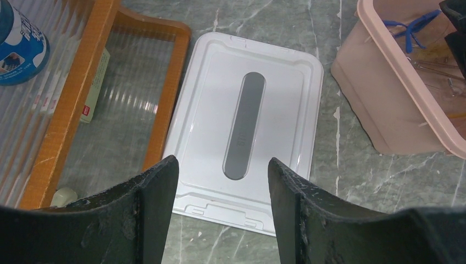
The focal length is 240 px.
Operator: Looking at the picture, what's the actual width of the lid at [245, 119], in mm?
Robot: around 212 mm
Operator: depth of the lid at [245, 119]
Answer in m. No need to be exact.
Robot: around 0.36 m
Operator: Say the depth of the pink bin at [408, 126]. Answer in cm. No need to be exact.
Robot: around 28 cm
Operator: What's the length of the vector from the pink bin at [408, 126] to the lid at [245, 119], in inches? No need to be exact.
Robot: around 8 in
